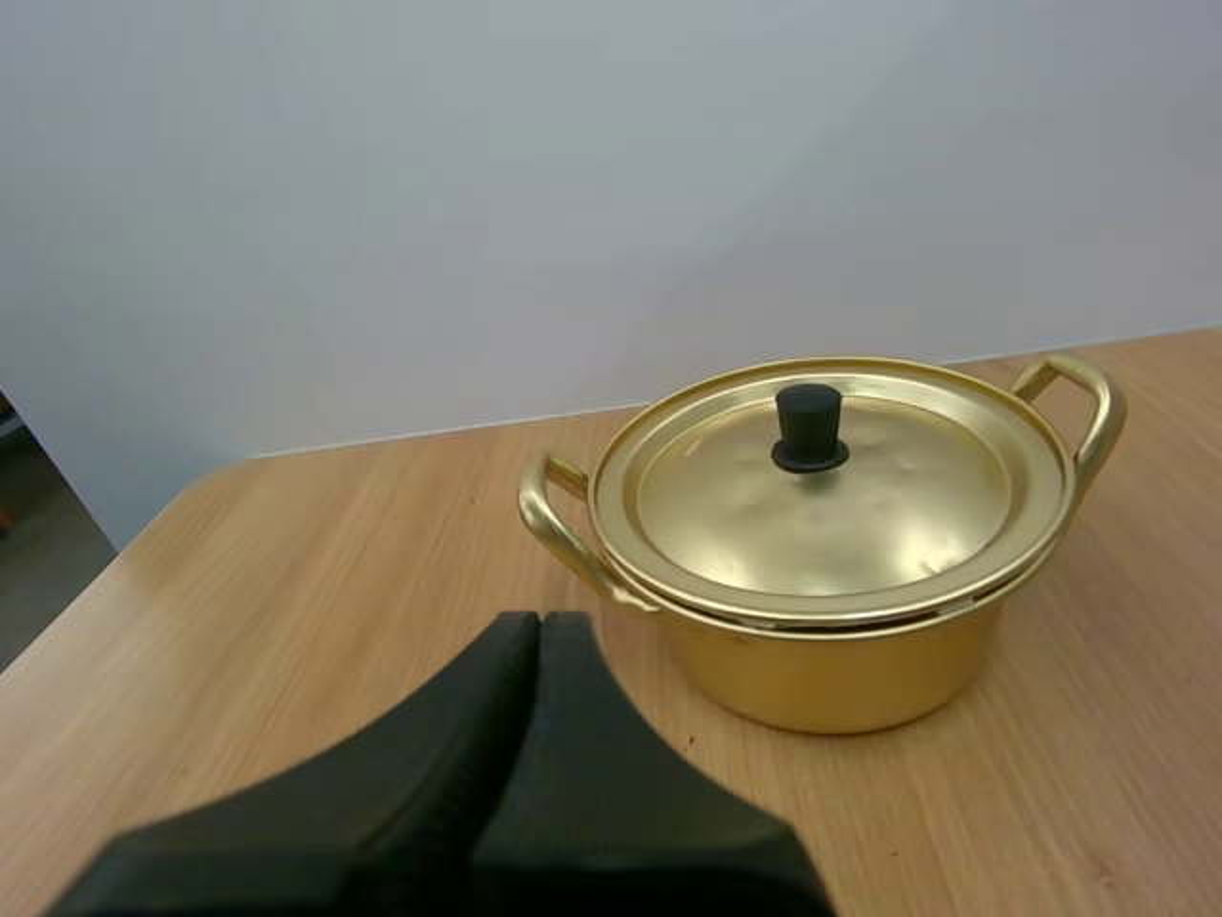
Operator: For a person standing where the camera is and facing the same way, which hand, left or right, is farther from the round black knob at (808, 409)?
Robot: left
Operator: Of right or left, which half of the picture lacks the lid at (799, 491)?
Robot: left
